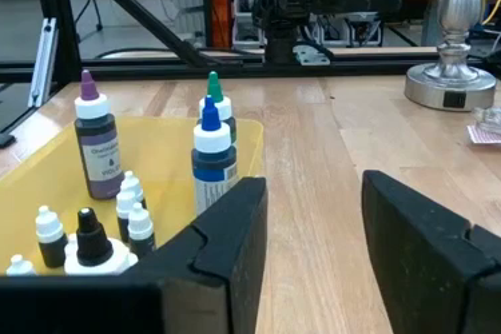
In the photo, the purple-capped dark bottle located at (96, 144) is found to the left of the gripper.
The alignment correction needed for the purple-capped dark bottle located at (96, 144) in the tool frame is 167 millimeters to the left and 104 millimeters down.
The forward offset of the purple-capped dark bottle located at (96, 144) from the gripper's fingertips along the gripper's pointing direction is 248 millimeters.
